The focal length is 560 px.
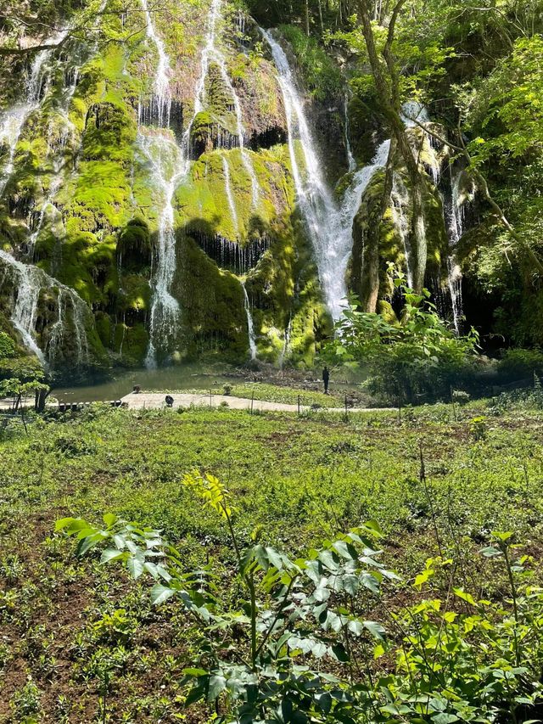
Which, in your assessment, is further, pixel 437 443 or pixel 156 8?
pixel 156 8

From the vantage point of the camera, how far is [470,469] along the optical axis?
8008 millimetres

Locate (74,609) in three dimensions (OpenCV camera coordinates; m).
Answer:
(-1.67, 2.09, 4.72)

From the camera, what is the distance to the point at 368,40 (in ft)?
12.9

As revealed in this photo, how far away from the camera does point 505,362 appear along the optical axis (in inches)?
684

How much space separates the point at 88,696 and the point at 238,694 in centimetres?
290

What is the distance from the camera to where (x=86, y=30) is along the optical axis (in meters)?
11.5

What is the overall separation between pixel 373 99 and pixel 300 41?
7136 mm

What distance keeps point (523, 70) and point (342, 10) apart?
42942 millimetres

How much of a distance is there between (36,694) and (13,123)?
32.6 m

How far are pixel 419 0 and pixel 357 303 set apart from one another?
22.7 metres

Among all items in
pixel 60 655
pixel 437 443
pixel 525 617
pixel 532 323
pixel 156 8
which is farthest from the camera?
pixel 532 323

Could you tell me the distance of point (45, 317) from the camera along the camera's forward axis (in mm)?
24391

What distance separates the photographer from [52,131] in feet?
96.8

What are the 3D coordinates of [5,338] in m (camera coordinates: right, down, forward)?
(-6.30, -0.56, 13.23)

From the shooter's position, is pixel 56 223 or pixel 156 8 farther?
pixel 56 223

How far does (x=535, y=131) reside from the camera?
24.6ft

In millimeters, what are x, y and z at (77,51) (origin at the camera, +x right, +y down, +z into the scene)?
(-11590, -18565, 33406)

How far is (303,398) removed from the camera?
19922 millimetres

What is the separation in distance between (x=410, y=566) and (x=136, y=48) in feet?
119

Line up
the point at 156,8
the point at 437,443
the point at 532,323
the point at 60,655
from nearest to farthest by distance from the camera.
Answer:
the point at 60,655 < the point at 437,443 < the point at 156,8 < the point at 532,323

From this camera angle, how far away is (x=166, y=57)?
1307 inches
